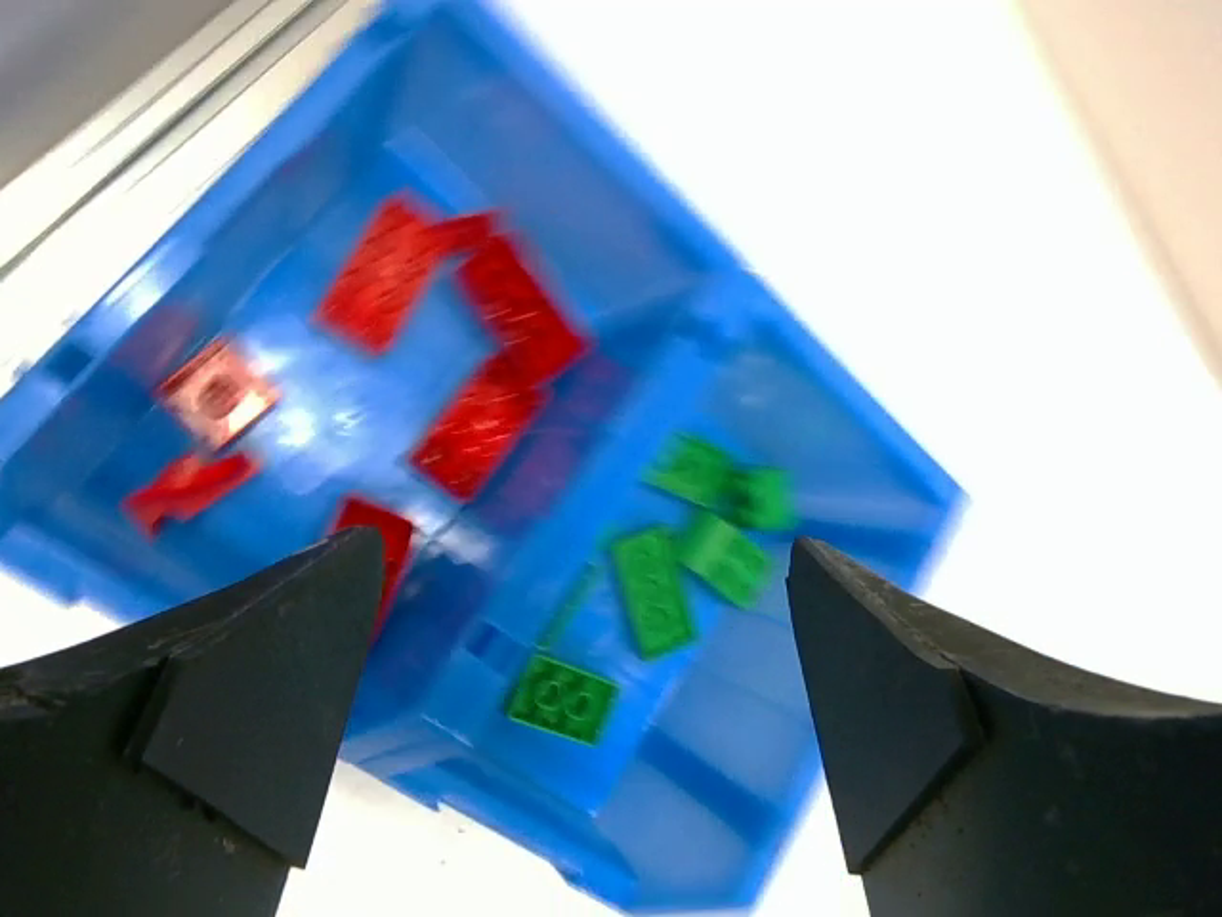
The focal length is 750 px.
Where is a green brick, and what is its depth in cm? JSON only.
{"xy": [558, 698], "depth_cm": 34.9}
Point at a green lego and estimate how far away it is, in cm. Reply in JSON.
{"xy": [715, 549], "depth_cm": 38.8}
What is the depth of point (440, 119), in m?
0.302
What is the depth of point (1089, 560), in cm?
56.0
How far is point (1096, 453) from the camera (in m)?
0.564
